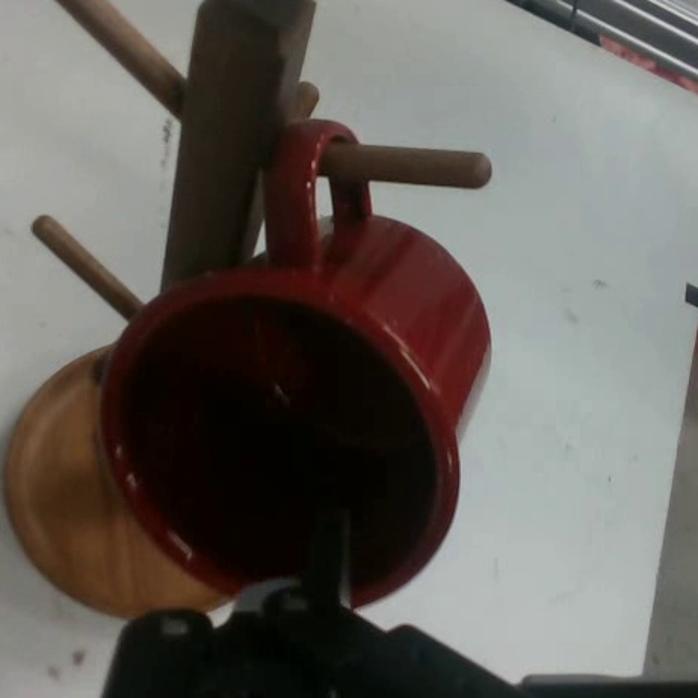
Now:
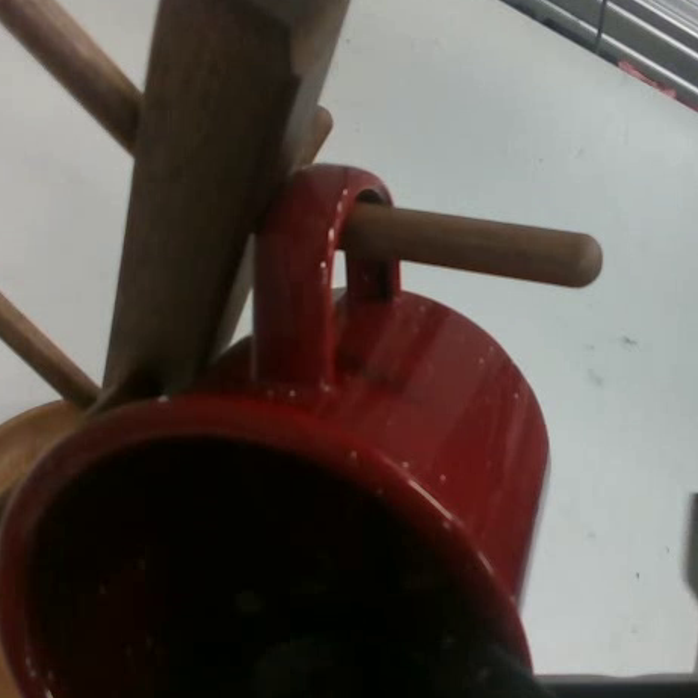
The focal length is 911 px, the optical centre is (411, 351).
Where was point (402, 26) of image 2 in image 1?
[389, 15]
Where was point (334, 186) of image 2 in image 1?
[315, 132]
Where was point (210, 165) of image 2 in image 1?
[231, 122]
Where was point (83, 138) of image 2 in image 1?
[116, 128]
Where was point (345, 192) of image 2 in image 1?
[322, 136]
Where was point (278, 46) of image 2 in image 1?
[270, 41]
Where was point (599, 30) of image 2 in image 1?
[574, 7]
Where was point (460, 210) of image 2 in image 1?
hidden
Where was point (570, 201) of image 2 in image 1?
[545, 163]
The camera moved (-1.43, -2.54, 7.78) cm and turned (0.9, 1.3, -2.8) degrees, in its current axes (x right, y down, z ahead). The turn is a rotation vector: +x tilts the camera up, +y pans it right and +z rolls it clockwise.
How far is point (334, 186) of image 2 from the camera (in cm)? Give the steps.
In image 1: (315, 132)
Lens distortion: small
With the camera's turn undone = (315, 132) rotated by (-0.9, -1.3, 2.8) degrees = (305, 142)
Disparity in y = 142 - 186 = -44 px
Pixels from centre = 142 - 351 = -209 px
Depth = (focal length × move down - pixels from centre × move ahead) / disparity = (911 × (-2.54) - (-209) × 7.78) / (-44) = (-2313.94 - (-1626.02)) / (-44) = -687.92 / (-44) = 15.6 cm
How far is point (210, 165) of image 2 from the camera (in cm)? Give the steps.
In image 1: (231, 122)
Lens distortion: small
With the camera's turn undone = (231, 122) rotated by (-0.9, -1.3, 2.8) degrees = (221, 127)
Disparity in y = 127 - 165 = -38 px
Pixels from centre = 127 - 351 = -224 px
Depth = (focal length × move down - pixels from centre × move ahead) / disparity = (911 × (-2.54) - (-224) × 7.78) / (-38) = (-2313.94 - (-1742.72)) / (-38) = -571.22 / (-38) = 15.0 cm
